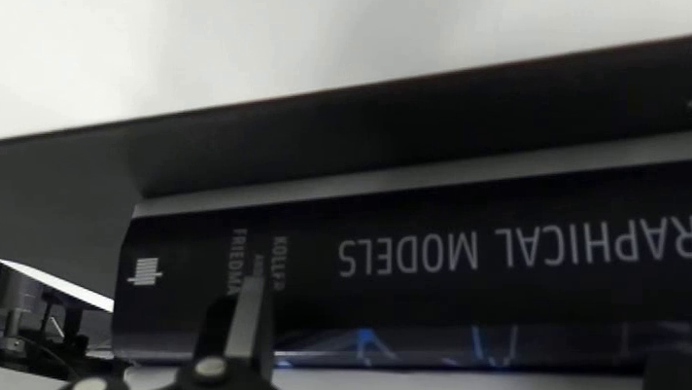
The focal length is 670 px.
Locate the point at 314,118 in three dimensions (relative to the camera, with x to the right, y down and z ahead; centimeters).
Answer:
(-0.7, -1.7, 14.7)

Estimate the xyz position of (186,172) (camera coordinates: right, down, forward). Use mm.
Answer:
(-42, -6, 175)

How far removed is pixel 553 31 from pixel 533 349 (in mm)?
65

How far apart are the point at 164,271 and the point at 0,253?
10.3cm

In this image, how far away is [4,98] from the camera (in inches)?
5.77

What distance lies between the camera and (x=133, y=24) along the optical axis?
0.121 metres

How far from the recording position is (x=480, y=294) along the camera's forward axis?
5.74 inches

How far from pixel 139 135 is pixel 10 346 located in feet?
1.656

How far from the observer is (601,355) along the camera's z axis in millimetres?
137

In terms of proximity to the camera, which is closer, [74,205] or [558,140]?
[558,140]

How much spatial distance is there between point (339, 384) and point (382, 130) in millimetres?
62

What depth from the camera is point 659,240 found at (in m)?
0.136

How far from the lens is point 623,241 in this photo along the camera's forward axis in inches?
5.47

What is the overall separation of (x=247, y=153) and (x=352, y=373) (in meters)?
0.060

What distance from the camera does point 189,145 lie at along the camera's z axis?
0.161 metres

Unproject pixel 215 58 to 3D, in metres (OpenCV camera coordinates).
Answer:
(-0.026, -0.026, 0.130)

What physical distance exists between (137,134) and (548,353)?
4.13 inches

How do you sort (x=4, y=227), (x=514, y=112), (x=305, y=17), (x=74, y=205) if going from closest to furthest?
(x=305, y=17) → (x=514, y=112) → (x=74, y=205) → (x=4, y=227)

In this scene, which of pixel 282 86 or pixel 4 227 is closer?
pixel 282 86

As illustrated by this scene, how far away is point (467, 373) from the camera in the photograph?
0.498ft

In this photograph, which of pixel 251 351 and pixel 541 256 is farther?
pixel 541 256

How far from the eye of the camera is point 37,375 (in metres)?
0.593

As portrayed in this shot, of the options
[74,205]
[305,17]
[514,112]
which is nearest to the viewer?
[305,17]
